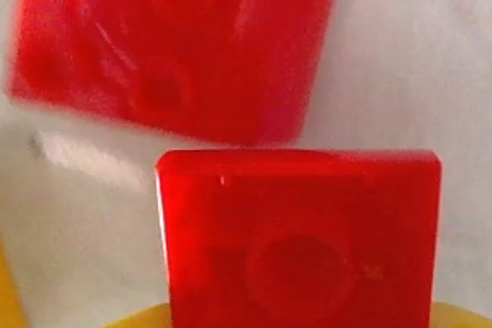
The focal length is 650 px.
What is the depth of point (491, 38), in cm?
11.6
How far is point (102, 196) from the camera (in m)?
0.121
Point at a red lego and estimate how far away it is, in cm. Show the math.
Position in the image: (300, 251)
Edges: (173, 319), (427, 319)
Apparent size = 427 - 173 = 254 px
Real size ≈ 2.9 cm
Depth = focal length · real size / apparent size = 650 · 2.9 / 254 = 7.4 cm
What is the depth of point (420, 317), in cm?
7.3
